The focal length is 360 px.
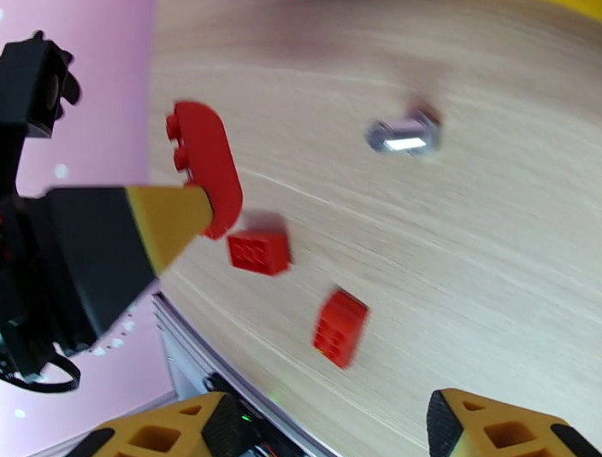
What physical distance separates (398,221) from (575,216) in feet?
0.366

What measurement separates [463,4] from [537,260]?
0.147 m

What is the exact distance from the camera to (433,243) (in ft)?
0.679

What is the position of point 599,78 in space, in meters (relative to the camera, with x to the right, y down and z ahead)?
(0.141, -0.074, 0.112)

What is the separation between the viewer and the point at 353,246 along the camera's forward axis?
0.834 feet

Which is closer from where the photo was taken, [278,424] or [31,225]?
[31,225]

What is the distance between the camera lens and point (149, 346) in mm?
675

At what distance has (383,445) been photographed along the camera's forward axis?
28.5 centimetres

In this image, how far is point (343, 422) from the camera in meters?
0.317

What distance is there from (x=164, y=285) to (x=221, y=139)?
1.571 ft

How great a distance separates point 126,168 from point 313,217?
39.8 centimetres

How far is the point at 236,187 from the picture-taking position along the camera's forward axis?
155 mm

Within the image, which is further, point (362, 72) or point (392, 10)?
point (362, 72)

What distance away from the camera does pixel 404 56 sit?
188 mm

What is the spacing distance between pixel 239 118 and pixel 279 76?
6.5cm

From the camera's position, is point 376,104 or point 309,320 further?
point 309,320

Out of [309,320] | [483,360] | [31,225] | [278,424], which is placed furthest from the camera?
[278,424]

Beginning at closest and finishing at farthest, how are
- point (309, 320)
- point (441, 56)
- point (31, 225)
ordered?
point (31, 225) → point (441, 56) → point (309, 320)

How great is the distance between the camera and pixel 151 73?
1.434ft

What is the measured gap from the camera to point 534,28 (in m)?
0.128

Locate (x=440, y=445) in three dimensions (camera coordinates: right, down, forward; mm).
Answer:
(35, 56, 74)

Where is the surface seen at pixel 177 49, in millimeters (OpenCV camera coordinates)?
(-152, -214, 372)

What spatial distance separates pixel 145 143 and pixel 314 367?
0.433 m
